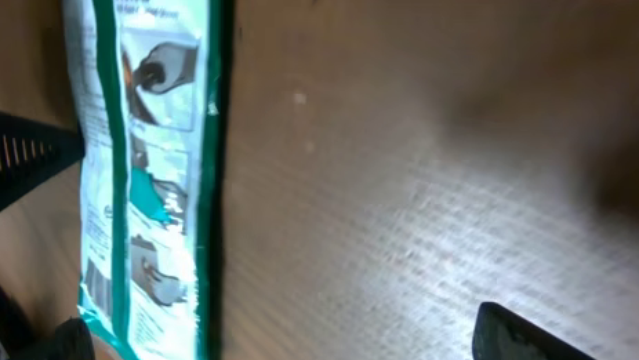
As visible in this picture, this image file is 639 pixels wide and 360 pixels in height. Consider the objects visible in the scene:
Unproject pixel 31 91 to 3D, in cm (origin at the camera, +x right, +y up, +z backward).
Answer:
(-21.0, 6.5, -30.6)

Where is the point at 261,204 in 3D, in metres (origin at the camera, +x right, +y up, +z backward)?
(-0.024, -0.010, -0.184)

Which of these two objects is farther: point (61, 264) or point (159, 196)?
point (61, 264)

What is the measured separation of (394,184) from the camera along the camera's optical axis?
5.72 inches

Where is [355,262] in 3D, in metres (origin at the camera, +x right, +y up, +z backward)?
(0.012, -0.029, -0.161)

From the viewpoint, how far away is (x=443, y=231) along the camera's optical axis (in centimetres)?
13.9

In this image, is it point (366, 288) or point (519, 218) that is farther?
point (366, 288)

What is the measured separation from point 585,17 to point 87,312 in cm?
31.7

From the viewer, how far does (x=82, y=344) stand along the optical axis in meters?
0.080

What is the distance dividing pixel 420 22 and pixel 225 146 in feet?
0.313

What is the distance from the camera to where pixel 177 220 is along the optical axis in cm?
20.9

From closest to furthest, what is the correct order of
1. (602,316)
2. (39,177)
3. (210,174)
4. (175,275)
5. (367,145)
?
(602,316)
(367,145)
(210,174)
(175,275)
(39,177)

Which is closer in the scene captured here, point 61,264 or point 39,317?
point 61,264

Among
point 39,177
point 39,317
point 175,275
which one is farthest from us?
point 39,317

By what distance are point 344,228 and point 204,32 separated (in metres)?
0.094

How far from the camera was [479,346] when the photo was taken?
89mm

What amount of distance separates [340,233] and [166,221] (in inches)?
3.85

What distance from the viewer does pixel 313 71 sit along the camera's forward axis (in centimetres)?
15.5

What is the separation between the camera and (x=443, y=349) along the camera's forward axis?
147mm

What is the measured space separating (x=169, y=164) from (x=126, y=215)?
0.055m

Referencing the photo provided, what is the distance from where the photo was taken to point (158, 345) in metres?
0.246

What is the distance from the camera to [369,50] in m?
0.141

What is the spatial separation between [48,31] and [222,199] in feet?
0.594
